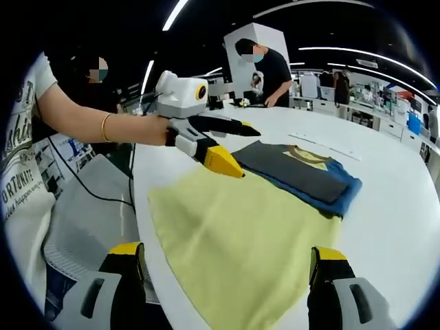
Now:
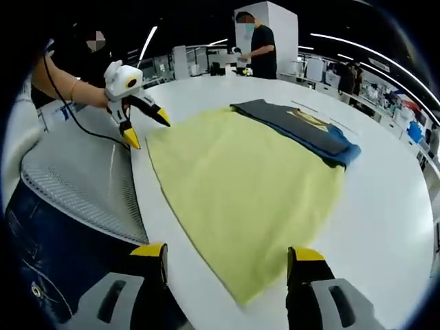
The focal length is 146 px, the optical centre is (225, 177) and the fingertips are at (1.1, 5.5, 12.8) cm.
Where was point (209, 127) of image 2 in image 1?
[206, 185]
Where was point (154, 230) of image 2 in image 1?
[162, 293]
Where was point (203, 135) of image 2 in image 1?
[200, 196]
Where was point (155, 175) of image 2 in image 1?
[158, 241]
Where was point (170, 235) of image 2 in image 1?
[175, 298]
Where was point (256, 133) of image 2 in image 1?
[251, 189]
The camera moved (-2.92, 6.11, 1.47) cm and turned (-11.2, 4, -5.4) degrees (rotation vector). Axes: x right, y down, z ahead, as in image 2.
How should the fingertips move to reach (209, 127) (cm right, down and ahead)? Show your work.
Match in image 1: (206, 185)
Lens distortion: too large to triangulate
Depth: about 30.2 cm
Right of the camera: about -3.4 cm
Down from the camera: about -11.0 cm
Offset = (right, down, depth) - fingertips = (-3.4, -11.0, 30.2) - (1.1, 5.5, 12.8) = (-4.5, -16.5, 17.4) cm
Between the fingers? no
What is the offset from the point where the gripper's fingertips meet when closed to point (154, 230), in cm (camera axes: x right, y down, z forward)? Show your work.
Match in image 1: (162, 293)
Lens distortion: too large to triangulate
Depth: about 15.1 cm
Right of the camera: about -8.4 cm
Down from the camera: about 6.3 cm
Offset = (right, down, depth) - fingertips = (-8.4, 6.3, 15.1) - (1.1, 5.5, 12.8) = (-9.5, 0.8, 2.3) cm
Between the fingers? no
